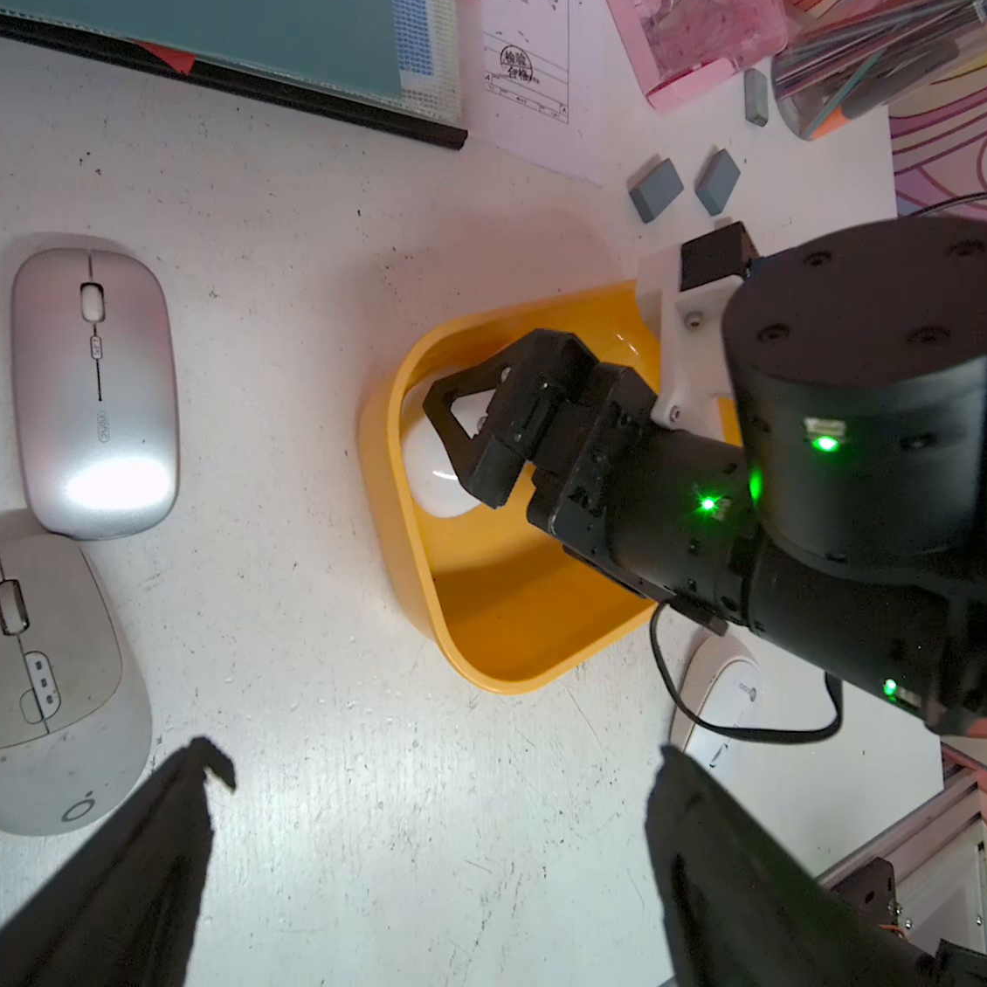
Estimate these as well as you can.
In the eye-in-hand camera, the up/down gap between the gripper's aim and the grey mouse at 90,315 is 2.9 cm up.
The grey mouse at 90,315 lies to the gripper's left.
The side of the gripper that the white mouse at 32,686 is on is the left.
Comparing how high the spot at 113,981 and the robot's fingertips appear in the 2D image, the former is lower.
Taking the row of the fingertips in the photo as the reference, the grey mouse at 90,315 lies above it.
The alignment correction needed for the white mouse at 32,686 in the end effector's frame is 13.8 cm left and 7.2 cm down.
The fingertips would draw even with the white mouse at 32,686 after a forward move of 8.6 cm.
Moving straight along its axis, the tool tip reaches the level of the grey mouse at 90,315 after 16.8 cm.
